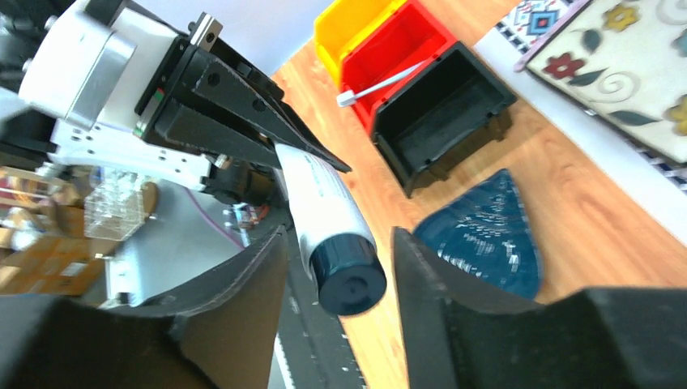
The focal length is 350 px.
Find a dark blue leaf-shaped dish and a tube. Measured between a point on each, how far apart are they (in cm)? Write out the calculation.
Dark blue leaf-shaped dish: at (478, 234), depth ≈ 43.2 cm
Tube: at (337, 243), depth ≈ 13.1 cm
Offset in the image plane ≈ 17.6 cm
Depth offset = 43.2 − 13.1 = 30.1 cm
Distance = √(offset in the image plane² + depth offset²) = √(17.6² + 30.1²) = 34.9 cm
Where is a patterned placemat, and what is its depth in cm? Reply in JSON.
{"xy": [528, 22], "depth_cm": 47.9}
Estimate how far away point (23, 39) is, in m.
0.220
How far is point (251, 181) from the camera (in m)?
0.609
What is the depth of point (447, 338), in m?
0.070
